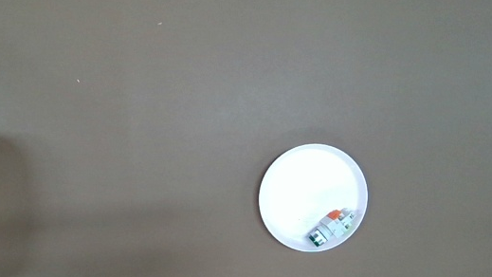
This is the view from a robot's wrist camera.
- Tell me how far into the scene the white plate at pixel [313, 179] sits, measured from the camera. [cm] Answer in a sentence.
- The distance between the lens and the white plate at pixel [313, 179] is 63.0 centimeters.
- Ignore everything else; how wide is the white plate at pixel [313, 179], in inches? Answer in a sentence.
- The width of the white plate at pixel [313, 179] is 7.3 inches.
